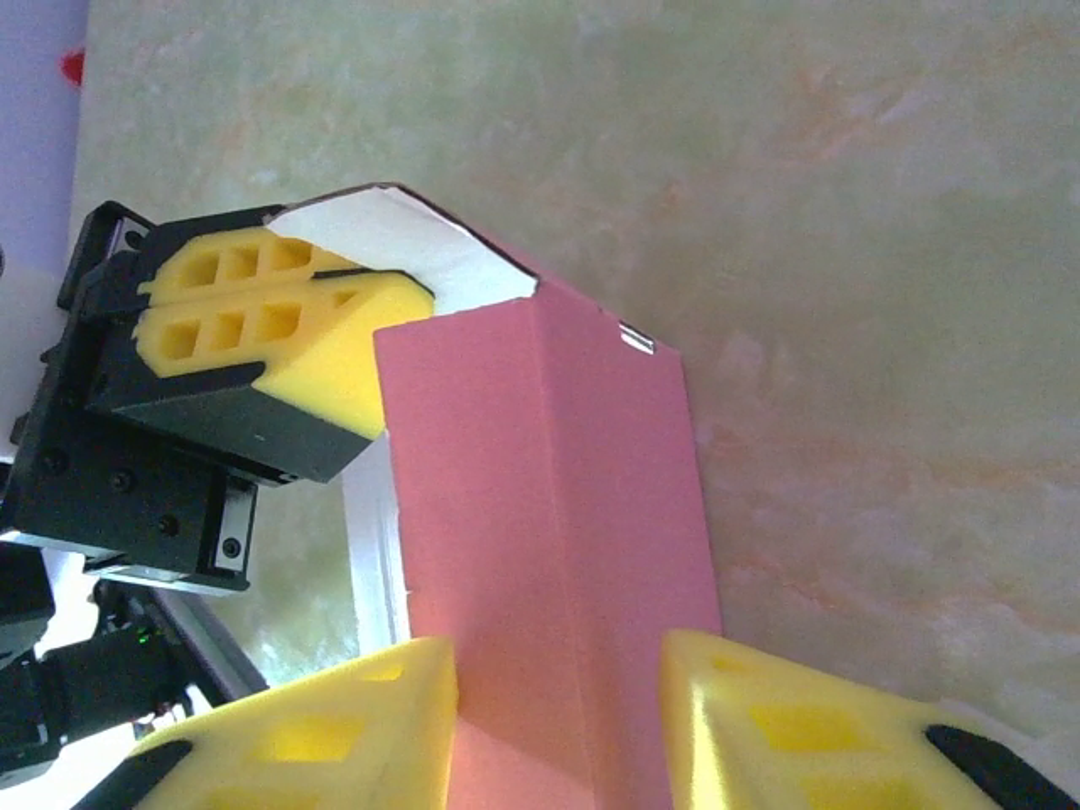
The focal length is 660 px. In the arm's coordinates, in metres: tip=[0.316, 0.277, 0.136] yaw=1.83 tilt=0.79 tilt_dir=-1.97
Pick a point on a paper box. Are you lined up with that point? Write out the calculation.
Paper box: at (545, 488)
Going straight down, the gripper lands at: (557, 663)
Gap right in the image ≈ 0.003 m
Gap up in the image ≈ 0.025 m
Image right, in the arm's axes = (cos(yaw), sin(yaw)) = (cos(1.83), sin(1.83)) = (-0.256, 0.967)
Image up, in the arm's axes = (-sin(yaw), cos(yaw)) = (-0.967, -0.256)
Move = gap right × image right + gap up × image up = 0.003 × (-0.256, 0.967) + 0.025 × (-0.967, -0.256) = (-0.025, -0.003) m
Goal = tip + move = (0.316, 0.277) + (-0.025, -0.003) = (0.291, 0.274) m
Distance to move = √((-0.025)² + (-0.003)²) = 0.025 m
Lined up (within 0.02 m)? 0.025 ≥ 0.02, so no
